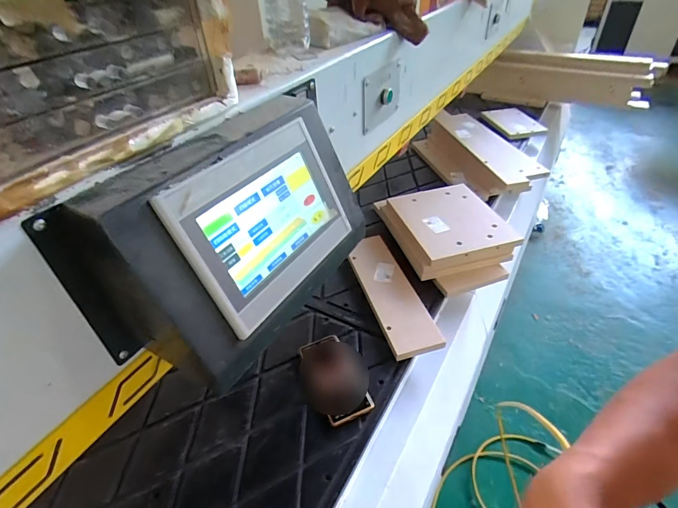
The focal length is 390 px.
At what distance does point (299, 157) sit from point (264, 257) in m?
0.120

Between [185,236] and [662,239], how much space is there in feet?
9.004

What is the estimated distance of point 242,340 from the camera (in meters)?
0.362

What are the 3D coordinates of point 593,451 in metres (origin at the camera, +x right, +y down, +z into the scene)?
(0.188, 0.146, 0.288)

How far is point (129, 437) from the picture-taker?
61.4 centimetres

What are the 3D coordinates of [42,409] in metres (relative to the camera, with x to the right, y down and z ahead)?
(-0.260, 0.136, 0.341)

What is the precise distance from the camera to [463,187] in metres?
1.009

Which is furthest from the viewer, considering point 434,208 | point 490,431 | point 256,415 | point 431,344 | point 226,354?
point 490,431

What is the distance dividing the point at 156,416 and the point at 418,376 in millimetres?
454

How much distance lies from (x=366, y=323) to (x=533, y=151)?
40.37 inches

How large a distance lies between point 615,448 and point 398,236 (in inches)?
27.31

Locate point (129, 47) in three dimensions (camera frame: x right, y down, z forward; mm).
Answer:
(-180, -177, 334)

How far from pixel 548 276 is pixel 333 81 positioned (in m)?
1.864

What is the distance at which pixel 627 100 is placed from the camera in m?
1.596

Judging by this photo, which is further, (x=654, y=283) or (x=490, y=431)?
(x=654, y=283)

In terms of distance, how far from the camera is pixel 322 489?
55.2 centimetres

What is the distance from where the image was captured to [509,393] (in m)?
1.593

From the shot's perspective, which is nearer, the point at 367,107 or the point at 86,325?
the point at 86,325

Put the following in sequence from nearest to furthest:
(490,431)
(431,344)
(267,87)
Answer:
1. (267,87)
2. (431,344)
3. (490,431)

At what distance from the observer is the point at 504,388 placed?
62.84 inches

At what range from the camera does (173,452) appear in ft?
1.968

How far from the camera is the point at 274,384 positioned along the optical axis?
67.7 cm

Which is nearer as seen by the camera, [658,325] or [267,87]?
[267,87]
